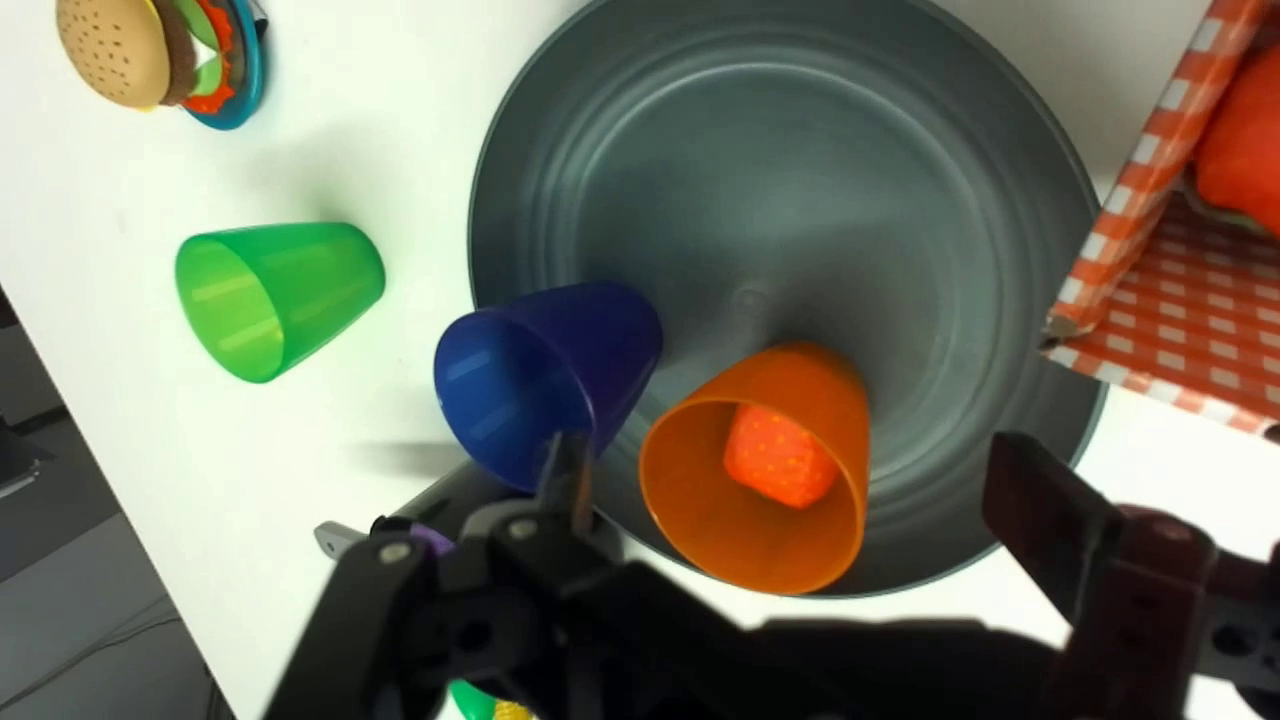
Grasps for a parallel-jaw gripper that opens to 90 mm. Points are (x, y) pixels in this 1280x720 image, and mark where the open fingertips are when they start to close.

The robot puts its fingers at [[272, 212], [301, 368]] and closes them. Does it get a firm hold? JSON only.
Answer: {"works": true}

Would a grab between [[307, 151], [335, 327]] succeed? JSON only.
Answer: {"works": false, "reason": "finger_hits_object"}

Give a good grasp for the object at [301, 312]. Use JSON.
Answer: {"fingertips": [[236, 210], [320, 368]]}

